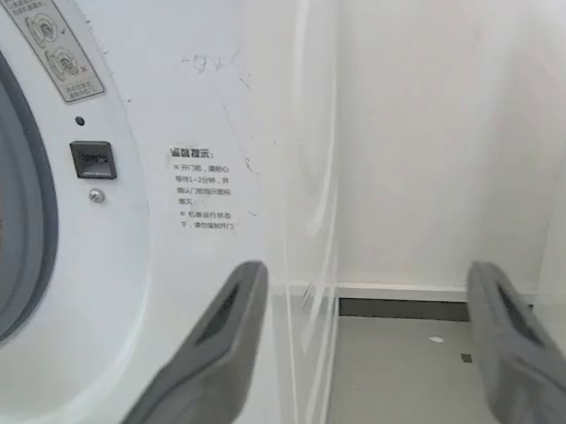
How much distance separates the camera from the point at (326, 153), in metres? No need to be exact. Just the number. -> 0.62
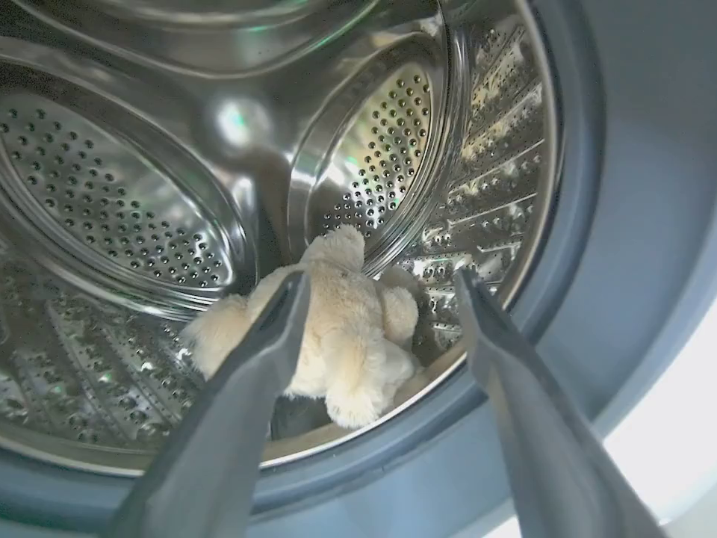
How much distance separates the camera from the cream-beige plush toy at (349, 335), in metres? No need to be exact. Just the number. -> 0.26
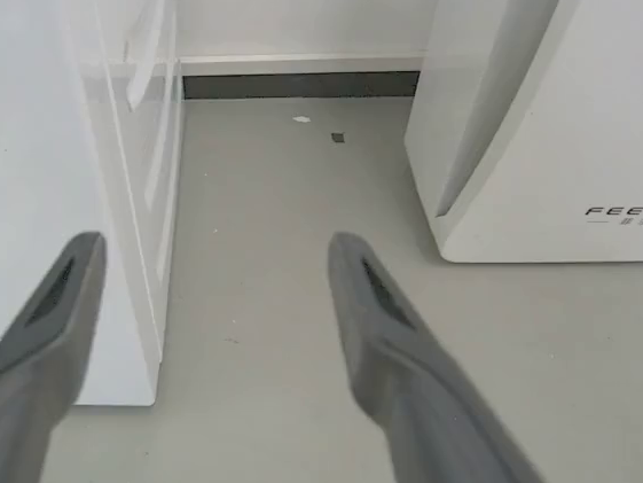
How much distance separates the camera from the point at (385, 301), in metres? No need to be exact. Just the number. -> 0.10
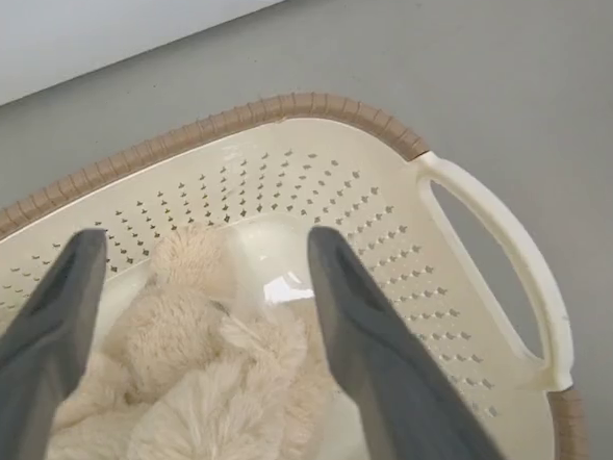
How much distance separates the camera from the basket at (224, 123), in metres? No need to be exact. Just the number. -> 0.24
